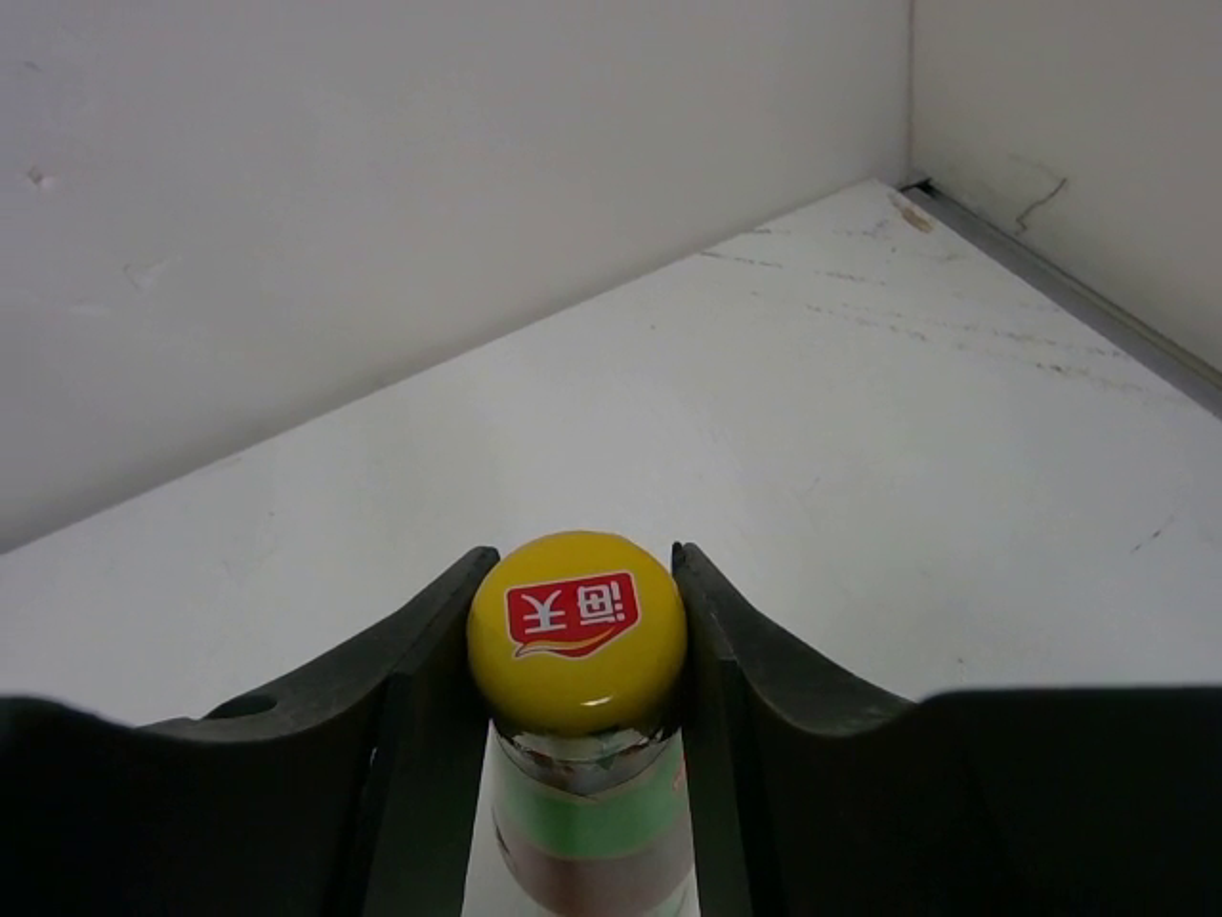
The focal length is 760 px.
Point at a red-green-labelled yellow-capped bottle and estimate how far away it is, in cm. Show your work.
Position in the image: (575, 629)
Endpoints: (498, 728), (675, 722)
Size in the image = sqrt((675 - 498)^2 + (728 - 722)^2) = 177 px
Actual size ≈ 2.6 cm
Distance = focal length * actual size / size in the image = 760 * 2.6 / 177 = 11.2 cm
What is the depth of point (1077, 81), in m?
0.34
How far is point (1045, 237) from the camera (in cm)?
40.1
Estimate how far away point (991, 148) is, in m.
0.41
